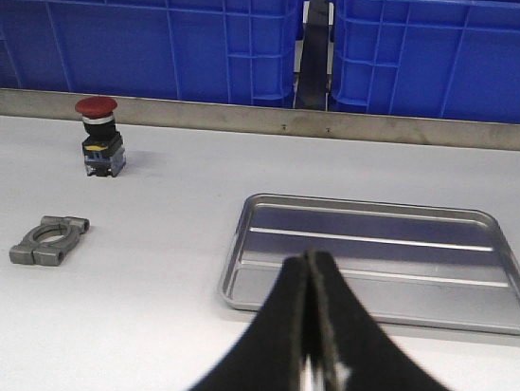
How far to the side of the end effector does the tray at (421, 267) lie?
(A) right by 10 cm
(B) left by 10 cm
Answer:
(A) right by 10 cm
Is the separation between the clamp at (34, 251) and the tool tip below 47 cm?
(A) Yes
(B) No
Answer:
(A) Yes
Would moving the gripper 30 cm in its pointing direction leave it still before the tray at (421, 267)?
(A) Yes
(B) No
Answer:
(B) No
